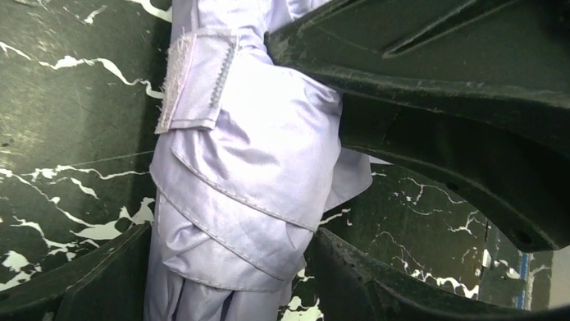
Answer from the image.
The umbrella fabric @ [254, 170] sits 5 cm from the gripper's fingertips.
